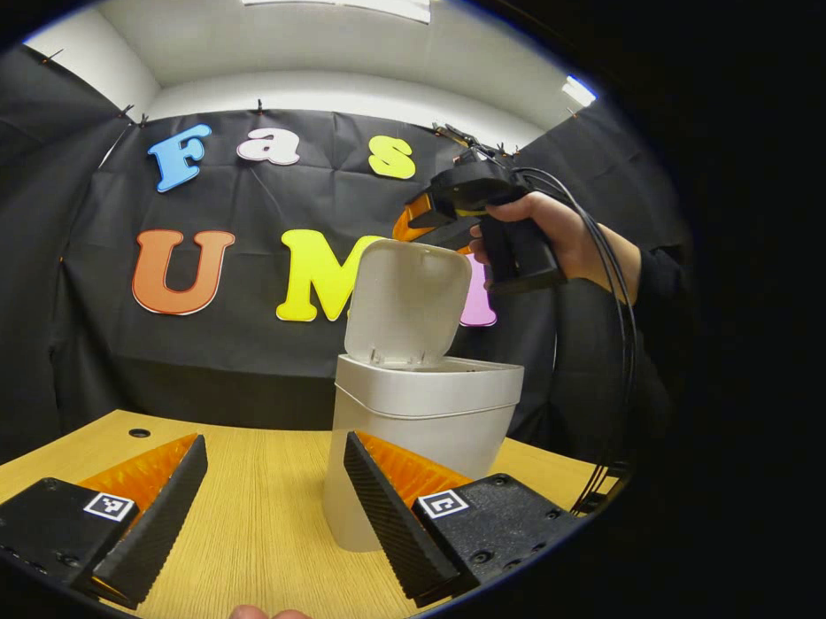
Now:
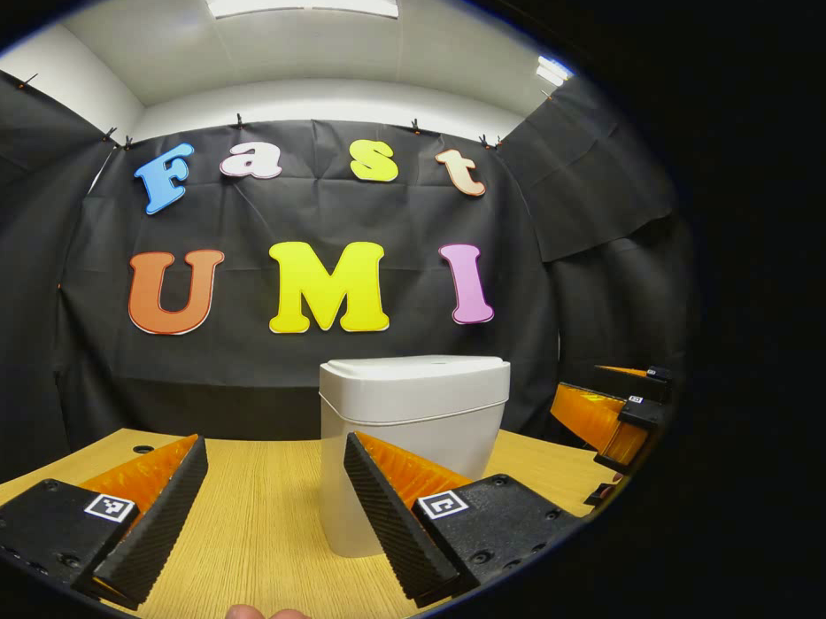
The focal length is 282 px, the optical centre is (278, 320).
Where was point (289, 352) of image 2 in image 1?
[294, 340]
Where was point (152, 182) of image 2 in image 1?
[166, 160]
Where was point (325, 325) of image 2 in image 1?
[332, 316]
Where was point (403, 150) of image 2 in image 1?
[422, 149]
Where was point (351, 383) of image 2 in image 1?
[383, 375]
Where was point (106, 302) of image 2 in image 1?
[109, 278]
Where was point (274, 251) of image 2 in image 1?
[286, 237]
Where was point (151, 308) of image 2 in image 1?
[156, 286]
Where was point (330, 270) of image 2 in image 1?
[341, 261]
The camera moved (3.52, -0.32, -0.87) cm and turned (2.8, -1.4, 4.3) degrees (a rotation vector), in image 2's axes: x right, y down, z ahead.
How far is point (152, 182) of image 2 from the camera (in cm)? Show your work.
Match in image 1: (166, 160)
Lens distortion: too large to triangulate
Depth ≈ 81.5 cm
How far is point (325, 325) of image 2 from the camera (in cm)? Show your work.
Match in image 1: (332, 316)
Lens distortion: small
With the camera's turn undone = (332, 316) rotated by (-2.8, 1.4, -4.3) degrees = (339, 325)
Parallax in x = 339 - 325 = 14 px
Pixels from centre = 339 - 278 = 61 px
Depth = (focal length · move right - pixels from centre · move ahead) / parallax = (282 · 3.52 - 61 · (-0.87)) / 14 = (992.64 - (-53.07)) / 14 = 1045.71 / 14 = 74.7 cm
